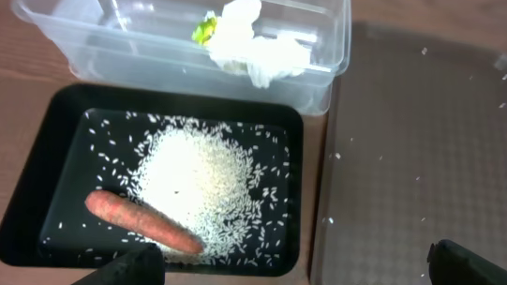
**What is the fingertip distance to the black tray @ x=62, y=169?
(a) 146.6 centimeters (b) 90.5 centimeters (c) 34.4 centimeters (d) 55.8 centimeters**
(c)

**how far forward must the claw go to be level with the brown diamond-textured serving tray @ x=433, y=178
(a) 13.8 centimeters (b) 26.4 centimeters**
(b)

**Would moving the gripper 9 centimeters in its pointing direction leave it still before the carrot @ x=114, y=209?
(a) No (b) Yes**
(b)

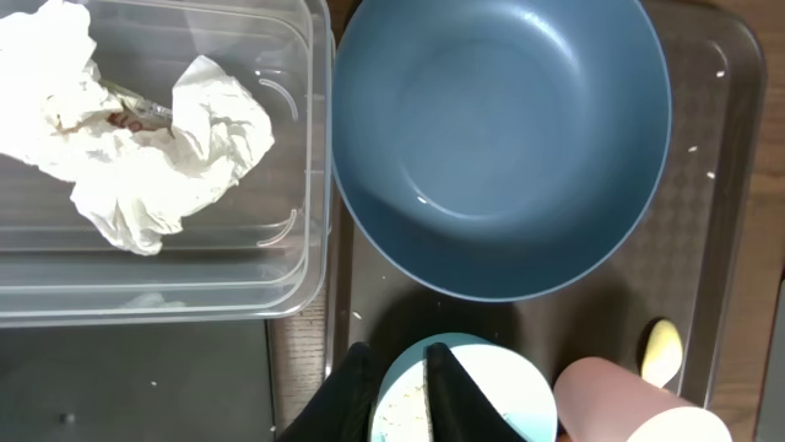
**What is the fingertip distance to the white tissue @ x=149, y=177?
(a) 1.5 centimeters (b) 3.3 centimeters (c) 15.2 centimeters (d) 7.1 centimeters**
(c)

